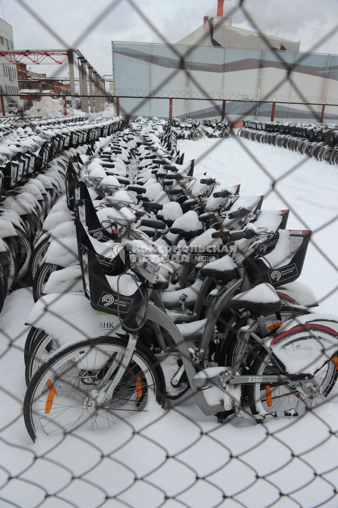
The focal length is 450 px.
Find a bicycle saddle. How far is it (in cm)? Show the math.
Position in the image: (257, 300)
Edges: (229, 302), (279, 299)
Size in pixels = sqrt((279 - 229)**2 + (302 - 299)**2) = 50 px
Real size ~ 23.8 cm
Depth = focal length * real size / size in pixels = 450 * 23.8 / 50 = 214.2 cm
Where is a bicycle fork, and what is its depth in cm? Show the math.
Position in the image: (112, 384)
Edges: (89, 413), (137, 335)
Size in pixels = sqrt((137 - 89)**2 + (413 - 335)**2) = 92 px
Real size ~ 41.6 cm
Depth = focal length * real size / size in pixels = 450 * 41.6 / 92 = 203.5 cm
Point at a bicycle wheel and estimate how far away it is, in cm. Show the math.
Position in the image: (83, 382)
Edges: (23, 407), (159, 368)
Size in pixels = sqrt((159 - 23)**2 + (407 - 368)**2) = 141 px
Real size ~ 68.7 cm
Depth = focal length * real size / size in pixels = 450 * 68.7 / 141 = 219.3 cm
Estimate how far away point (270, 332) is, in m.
2.224
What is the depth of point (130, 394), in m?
2.310
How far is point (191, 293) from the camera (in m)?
2.665
